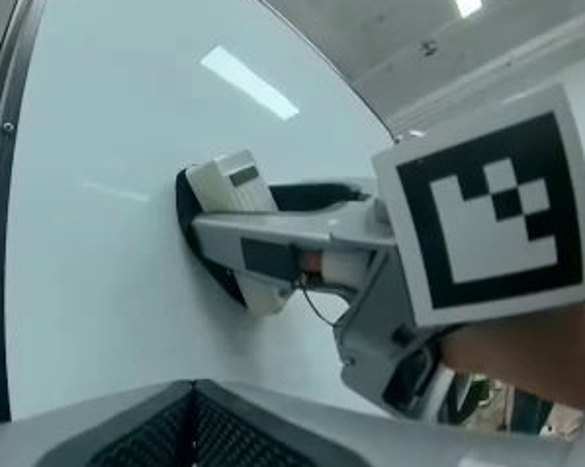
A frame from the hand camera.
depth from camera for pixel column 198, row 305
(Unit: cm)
16.8 cm

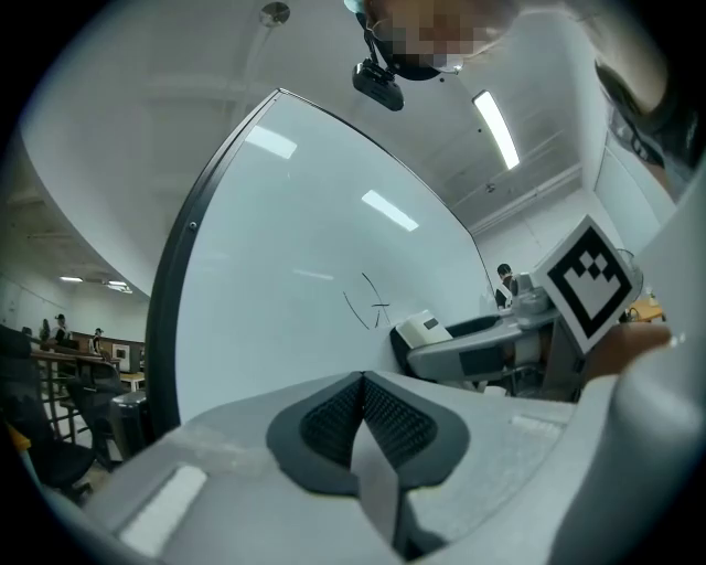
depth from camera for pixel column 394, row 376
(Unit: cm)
9.4 cm

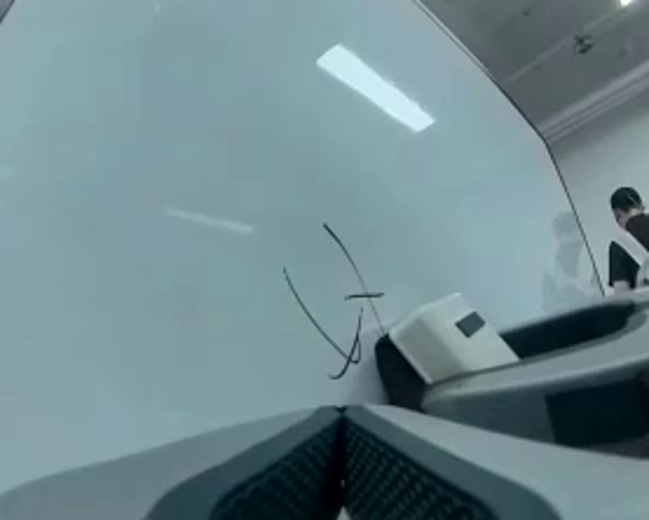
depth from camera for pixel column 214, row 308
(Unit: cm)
11.5 cm

